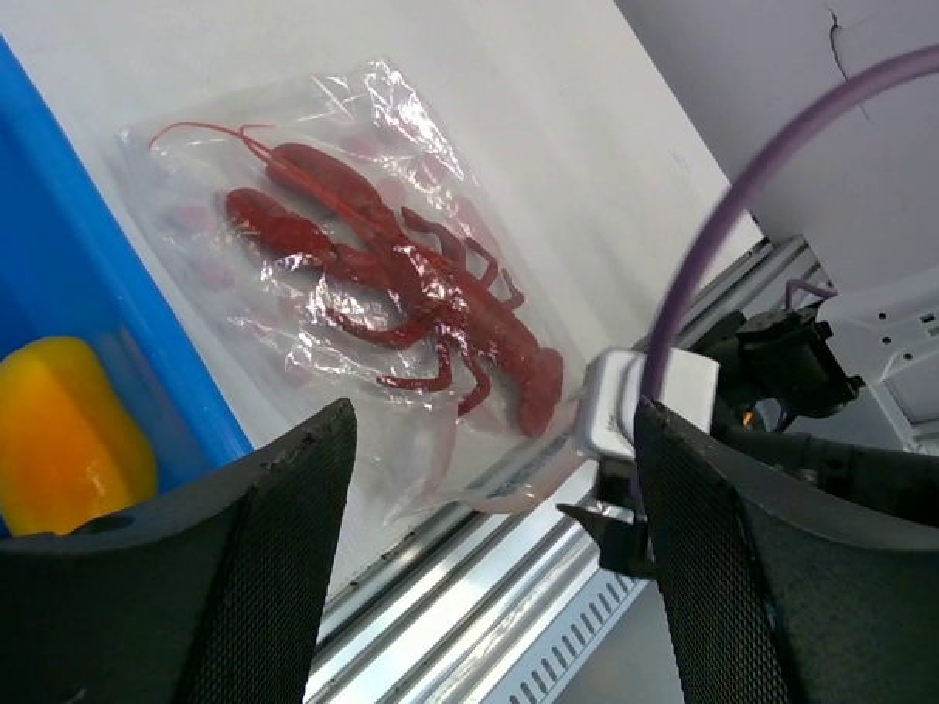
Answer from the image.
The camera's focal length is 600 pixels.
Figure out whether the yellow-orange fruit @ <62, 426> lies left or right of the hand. left
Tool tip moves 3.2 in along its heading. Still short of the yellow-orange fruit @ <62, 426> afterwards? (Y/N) N
